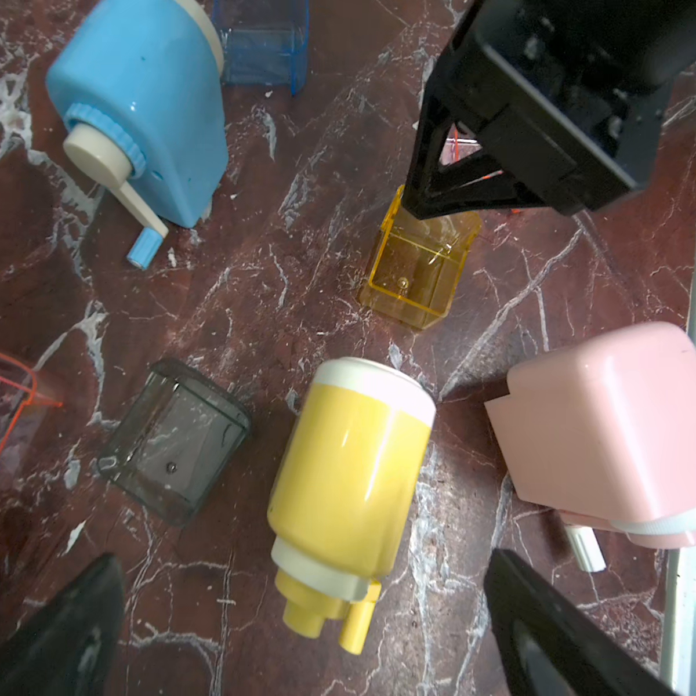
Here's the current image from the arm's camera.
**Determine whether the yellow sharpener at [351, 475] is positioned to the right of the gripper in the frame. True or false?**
True.

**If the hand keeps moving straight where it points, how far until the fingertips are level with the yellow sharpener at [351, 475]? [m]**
0.03

